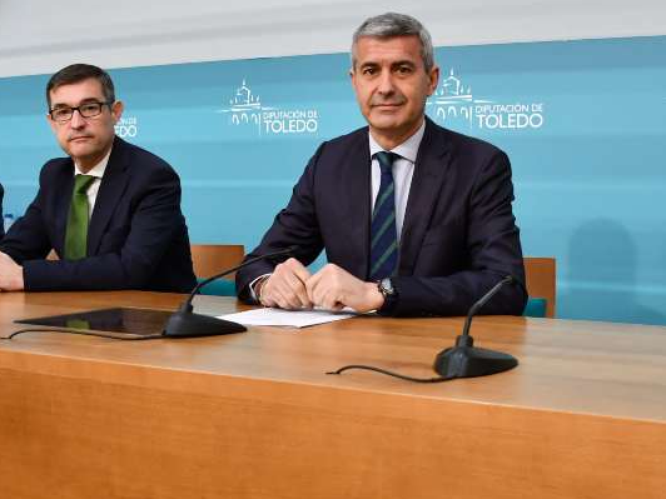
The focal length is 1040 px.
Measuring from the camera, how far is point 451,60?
3587 millimetres

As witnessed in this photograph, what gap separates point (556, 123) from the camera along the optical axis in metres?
3.42

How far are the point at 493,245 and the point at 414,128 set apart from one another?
358mm

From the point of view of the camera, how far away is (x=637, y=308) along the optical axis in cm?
331

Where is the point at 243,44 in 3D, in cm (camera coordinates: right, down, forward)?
(-34, -79, 407)

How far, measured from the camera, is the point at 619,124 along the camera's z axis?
10.8 ft

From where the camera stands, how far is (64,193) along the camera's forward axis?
2867mm

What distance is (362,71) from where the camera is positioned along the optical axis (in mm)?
2386

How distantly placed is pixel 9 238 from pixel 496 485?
2.19 meters

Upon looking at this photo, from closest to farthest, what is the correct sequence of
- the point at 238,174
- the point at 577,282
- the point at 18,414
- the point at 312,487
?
the point at 312,487
the point at 18,414
the point at 577,282
the point at 238,174

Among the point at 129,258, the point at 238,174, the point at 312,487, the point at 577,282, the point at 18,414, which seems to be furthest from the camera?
the point at 238,174

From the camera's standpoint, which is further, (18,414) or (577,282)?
(577,282)

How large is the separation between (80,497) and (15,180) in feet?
12.0

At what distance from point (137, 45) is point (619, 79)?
2.02m

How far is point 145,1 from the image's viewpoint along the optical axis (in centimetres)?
428

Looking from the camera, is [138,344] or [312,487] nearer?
[312,487]

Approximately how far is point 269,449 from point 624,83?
2488 millimetres

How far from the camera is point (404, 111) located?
2380 millimetres

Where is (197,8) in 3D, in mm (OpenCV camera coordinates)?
(-534, -952, 4161)

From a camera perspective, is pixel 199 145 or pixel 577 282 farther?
pixel 199 145

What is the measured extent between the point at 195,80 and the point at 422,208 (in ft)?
6.73

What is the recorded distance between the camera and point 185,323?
1.51 metres

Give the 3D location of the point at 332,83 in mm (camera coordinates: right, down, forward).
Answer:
(-1, -613, 3861)
